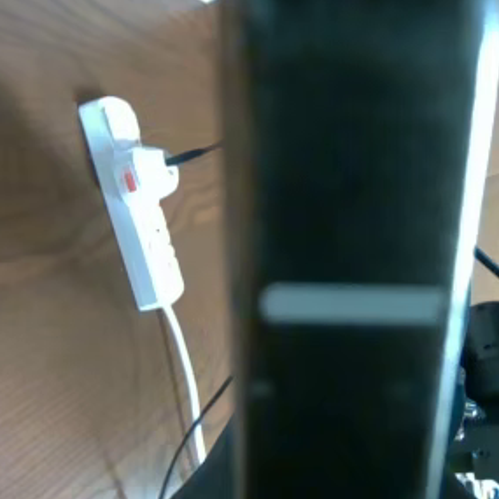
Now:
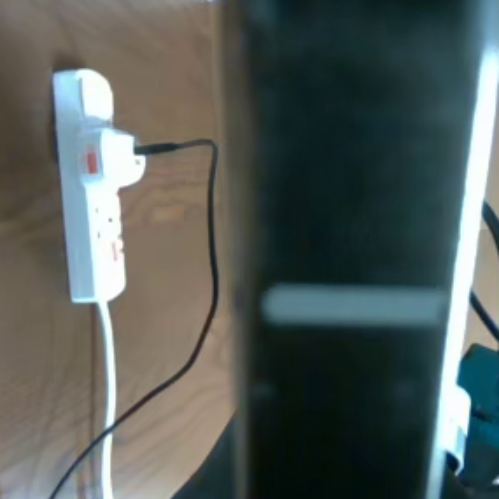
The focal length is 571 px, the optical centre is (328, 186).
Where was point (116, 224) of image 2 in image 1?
[164, 233]
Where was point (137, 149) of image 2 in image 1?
[168, 161]
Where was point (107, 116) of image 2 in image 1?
[135, 136]
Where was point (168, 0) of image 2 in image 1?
[169, 12]
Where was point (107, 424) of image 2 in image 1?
[195, 414]
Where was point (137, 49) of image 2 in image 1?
[149, 66]
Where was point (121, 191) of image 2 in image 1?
[162, 202]
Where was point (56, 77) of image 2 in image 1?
[82, 110]
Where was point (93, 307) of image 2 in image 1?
[159, 312]
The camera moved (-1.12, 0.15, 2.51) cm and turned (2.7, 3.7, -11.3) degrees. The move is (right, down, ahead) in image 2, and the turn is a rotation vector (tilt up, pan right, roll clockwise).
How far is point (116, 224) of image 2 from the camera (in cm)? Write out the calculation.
Match in image 1: (164, 233)
Lens distortion: small
With the camera's turn undone = (164, 233) rotated by (-2.7, -3.7, 11.3) degrees = (114, 224)
Shift in x = 114 - 116 = -2 px, too small to triangulate
Estimated depth ≈ 53.8 cm
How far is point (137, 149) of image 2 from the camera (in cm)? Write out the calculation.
Match in image 1: (168, 161)
Lens distortion: small
With the camera's turn undone = (168, 161) rotated by (-2.7, -3.7, 11.3) degrees = (134, 152)
Shift in x = 134 - 137 = -3 px, too small to triangulate
Estimated depth ≈ 51.2 cm
